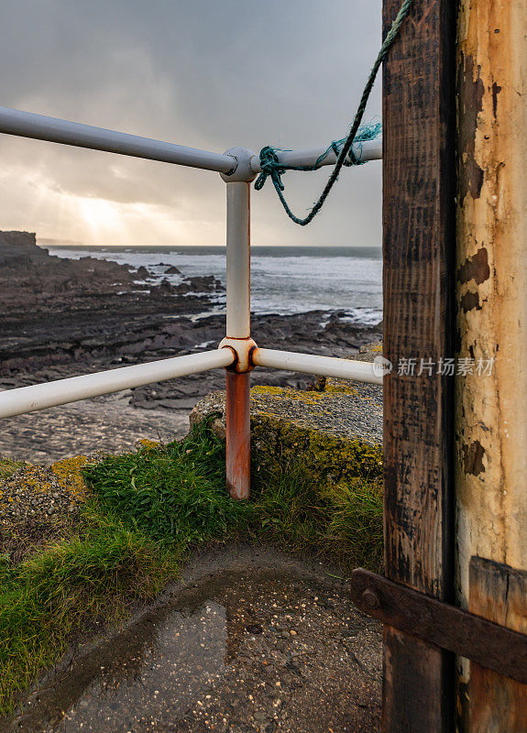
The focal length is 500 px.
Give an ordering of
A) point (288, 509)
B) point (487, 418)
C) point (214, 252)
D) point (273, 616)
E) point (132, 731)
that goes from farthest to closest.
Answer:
point (214, 252) → point (288, 509) → point (273, 616) → point (132, 731) → point (487, 418)

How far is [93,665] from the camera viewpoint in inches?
50.9

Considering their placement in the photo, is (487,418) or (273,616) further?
(273,616)

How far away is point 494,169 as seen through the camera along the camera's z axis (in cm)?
88

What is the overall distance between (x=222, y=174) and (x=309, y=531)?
1359mm

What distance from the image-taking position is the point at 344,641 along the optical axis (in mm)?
1429

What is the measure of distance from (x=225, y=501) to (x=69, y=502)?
0.59m

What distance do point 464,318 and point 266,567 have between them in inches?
46.8

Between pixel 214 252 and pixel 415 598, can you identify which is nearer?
pixel 415 598

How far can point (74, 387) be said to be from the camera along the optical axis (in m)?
1.41

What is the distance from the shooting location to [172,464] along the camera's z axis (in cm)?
207

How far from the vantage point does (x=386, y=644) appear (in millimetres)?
1050

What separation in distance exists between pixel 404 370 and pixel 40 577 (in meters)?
1.22

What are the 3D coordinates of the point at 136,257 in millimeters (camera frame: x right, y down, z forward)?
(-11963, -10285, 46688)

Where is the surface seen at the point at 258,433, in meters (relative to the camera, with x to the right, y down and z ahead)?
(-0.02, 0.28, 2.09)

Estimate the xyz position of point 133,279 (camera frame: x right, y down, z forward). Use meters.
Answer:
(-6.07, -4.04, 23.17)

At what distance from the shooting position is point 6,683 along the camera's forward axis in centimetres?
120

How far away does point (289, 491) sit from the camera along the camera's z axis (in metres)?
1.95

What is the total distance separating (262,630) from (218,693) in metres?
0.25

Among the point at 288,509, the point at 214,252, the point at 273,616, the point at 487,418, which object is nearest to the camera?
the point at 487,418

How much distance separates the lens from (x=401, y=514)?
102cm

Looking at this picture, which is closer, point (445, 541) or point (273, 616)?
point (445, 541)

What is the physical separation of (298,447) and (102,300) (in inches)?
610
